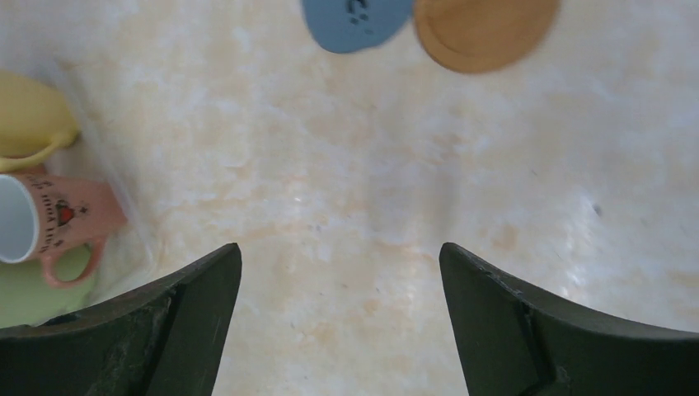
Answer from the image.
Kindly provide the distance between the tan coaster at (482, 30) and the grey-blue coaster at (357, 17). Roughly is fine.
4 inches
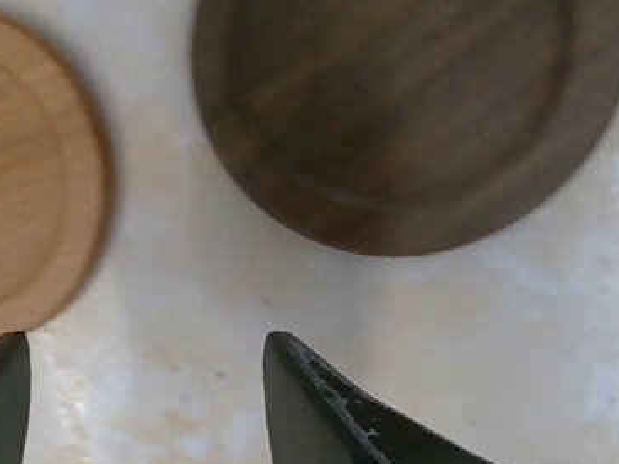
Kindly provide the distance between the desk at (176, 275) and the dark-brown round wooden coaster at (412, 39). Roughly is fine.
3 inches
